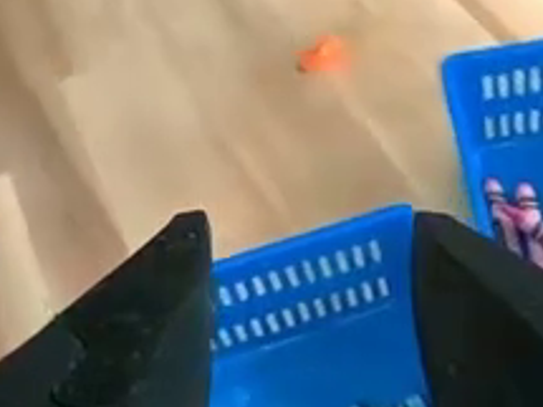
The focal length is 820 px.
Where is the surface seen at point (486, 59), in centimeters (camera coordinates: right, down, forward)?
(9.3, -6.3, 35.4)

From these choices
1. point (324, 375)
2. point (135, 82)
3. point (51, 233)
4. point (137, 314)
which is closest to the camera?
point (137, 314)

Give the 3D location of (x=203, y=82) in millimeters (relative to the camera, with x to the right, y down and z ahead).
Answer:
(-39, -69, 459)

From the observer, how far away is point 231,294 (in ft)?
1.109

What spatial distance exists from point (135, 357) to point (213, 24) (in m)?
0.434

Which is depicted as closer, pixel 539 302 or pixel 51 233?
pixel 539 302

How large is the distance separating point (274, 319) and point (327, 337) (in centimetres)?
2.5

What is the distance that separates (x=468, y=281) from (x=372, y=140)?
0.333 m

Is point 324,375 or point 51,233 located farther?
point 51,233

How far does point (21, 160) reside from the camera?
1.480ft

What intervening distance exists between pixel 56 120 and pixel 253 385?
0.200 meters

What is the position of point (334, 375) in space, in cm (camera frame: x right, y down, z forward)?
(2.6, 7.0, 35.2)

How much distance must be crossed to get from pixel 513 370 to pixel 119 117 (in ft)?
1.308

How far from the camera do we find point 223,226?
405 mm

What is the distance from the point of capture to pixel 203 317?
0.090 meters

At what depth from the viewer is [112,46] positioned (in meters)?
0.488

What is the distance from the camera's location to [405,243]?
335 millimetres

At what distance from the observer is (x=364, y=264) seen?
1.124 ft

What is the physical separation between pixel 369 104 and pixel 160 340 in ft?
1.208

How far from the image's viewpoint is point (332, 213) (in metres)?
0.397

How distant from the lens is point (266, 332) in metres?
0.358

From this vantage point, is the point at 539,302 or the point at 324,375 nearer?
the point at 539,302

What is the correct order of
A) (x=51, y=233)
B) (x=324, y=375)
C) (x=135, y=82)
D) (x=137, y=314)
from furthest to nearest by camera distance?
(x=135, y=82) → (x=51, y=233) → (x=324, y=375) → (x=137, y=314)
